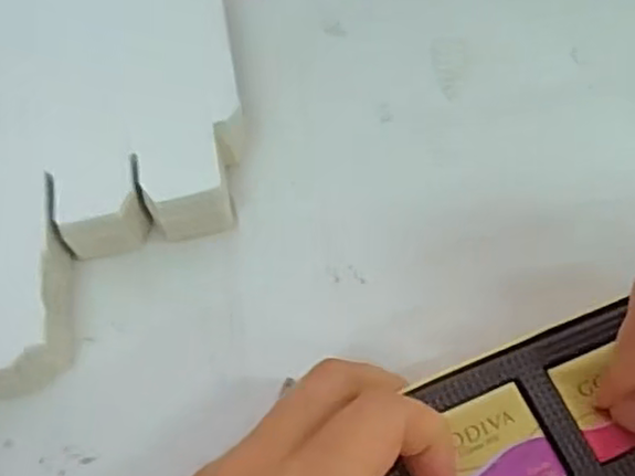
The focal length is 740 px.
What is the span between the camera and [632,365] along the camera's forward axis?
0.655 feet

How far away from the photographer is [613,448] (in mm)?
211

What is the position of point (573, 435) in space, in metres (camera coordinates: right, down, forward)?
(0.076, 0.059, 0.213)

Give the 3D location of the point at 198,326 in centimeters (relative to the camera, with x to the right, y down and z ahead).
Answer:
(-4.2, 3.1, 26.5)

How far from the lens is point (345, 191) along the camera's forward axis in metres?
0.29

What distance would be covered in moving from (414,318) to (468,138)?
3.35 inches

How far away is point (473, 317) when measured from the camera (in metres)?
0.27

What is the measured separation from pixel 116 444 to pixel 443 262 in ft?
0.43

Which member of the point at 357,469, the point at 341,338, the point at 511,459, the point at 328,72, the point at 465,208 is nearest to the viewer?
the point at 357,469

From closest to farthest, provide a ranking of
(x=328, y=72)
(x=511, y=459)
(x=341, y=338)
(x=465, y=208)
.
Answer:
(x=511, y=459) < (x=341, y=338) < (x=465, y=208) < (x=328, y=72)

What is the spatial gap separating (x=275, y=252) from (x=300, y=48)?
0.337 ft

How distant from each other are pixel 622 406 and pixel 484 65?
0.550 ft

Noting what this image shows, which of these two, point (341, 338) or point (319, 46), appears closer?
point (341, 338)

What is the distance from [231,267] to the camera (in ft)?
0.90

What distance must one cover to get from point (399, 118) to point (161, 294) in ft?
0.40

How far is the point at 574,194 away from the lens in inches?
11.46

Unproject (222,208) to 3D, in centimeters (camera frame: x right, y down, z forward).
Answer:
(-3.4, -1.1, 26.9)

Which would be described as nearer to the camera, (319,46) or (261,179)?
(261,179)

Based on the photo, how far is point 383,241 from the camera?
0.28 m

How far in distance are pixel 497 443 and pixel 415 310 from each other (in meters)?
0.07

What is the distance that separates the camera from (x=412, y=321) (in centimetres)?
26.6

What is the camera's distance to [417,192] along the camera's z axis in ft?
0.97
